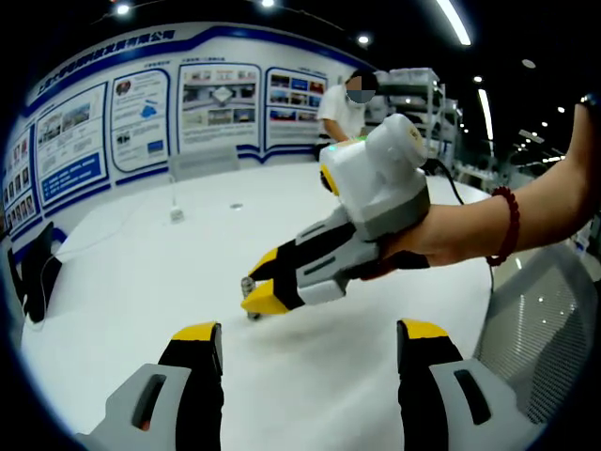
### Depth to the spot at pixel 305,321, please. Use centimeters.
21.3cm

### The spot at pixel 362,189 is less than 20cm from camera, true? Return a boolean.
true

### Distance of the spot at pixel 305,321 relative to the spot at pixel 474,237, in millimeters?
192mm

